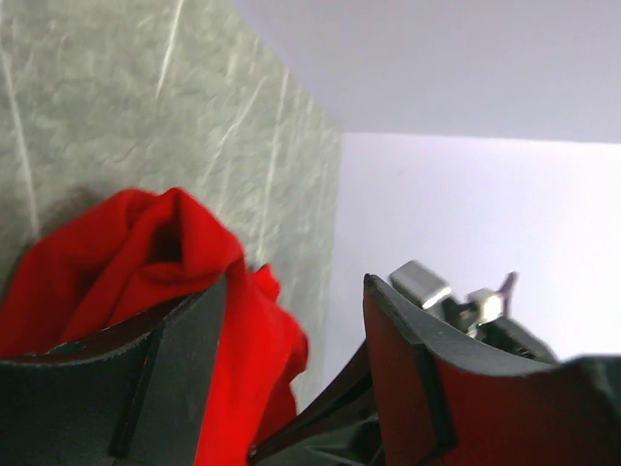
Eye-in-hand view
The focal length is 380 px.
does the point at (222, 184) exceed 40 centimeters in distance from the camera
A. Yes B. No
Answer: B
What is the distance between the camera and the point at (37, 28)?
A. 17.2 centimeters B. 6.1 centimeters C. 3.6 centimeters D. 10.2 centimeters
Answer: D
Which of these two is further from the camera: the point at (449, 449), the point at (422, 129)?
A. the point at (422, 129) B. the point at (449, 449)
Answer: A
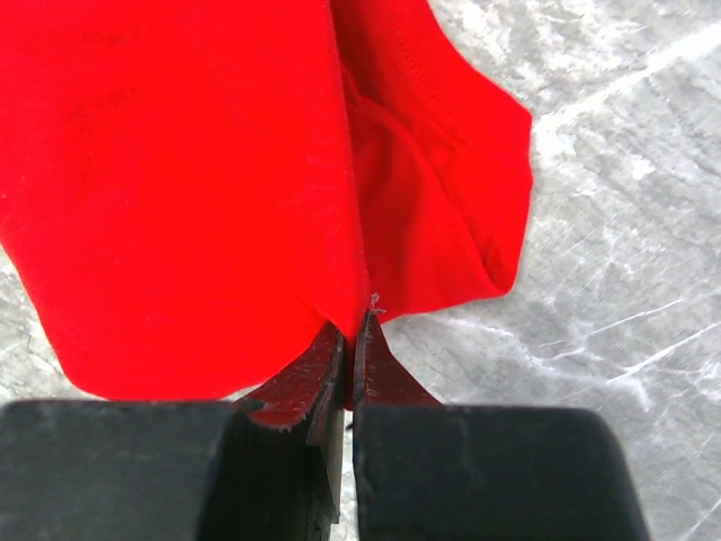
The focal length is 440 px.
does the point at (661, 209) exceed 45 centimeters in distance from the camera
A. Yes B. No
Answer: B
What is the distance between the camera and the point at (219, 211)?
A. 20.1 centimeters B. 10.6 centimeters C. 5.6 centimeters
Answer: A
